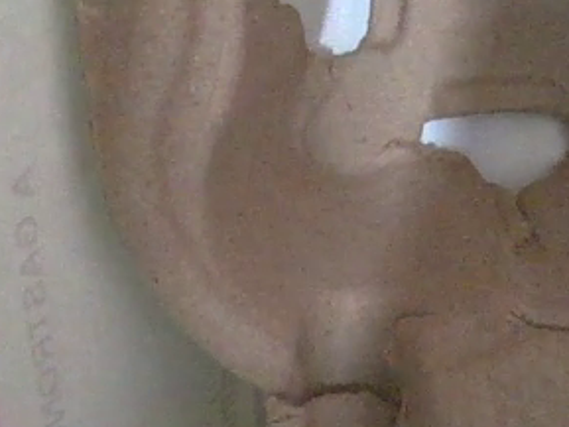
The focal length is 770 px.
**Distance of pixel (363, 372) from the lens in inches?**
4.0 inches

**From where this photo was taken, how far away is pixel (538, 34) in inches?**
4.2 inches

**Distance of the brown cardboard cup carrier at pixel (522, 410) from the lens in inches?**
3.7 inches

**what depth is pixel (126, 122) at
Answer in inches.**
3.7 inches

